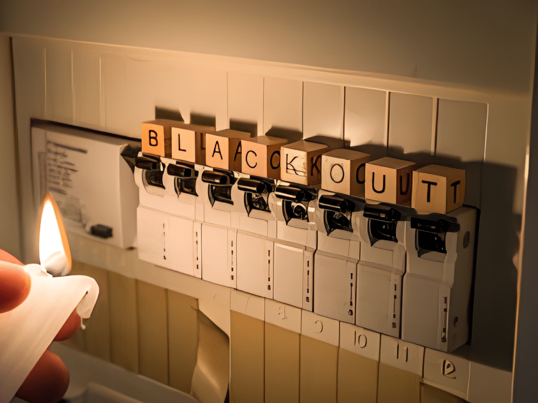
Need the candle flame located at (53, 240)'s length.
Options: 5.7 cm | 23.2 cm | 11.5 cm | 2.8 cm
2.8 cm
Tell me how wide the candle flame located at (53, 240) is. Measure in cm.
1.0 cm
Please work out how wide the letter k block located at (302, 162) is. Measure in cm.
1.8 cm
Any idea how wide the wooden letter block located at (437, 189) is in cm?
1.7 cm
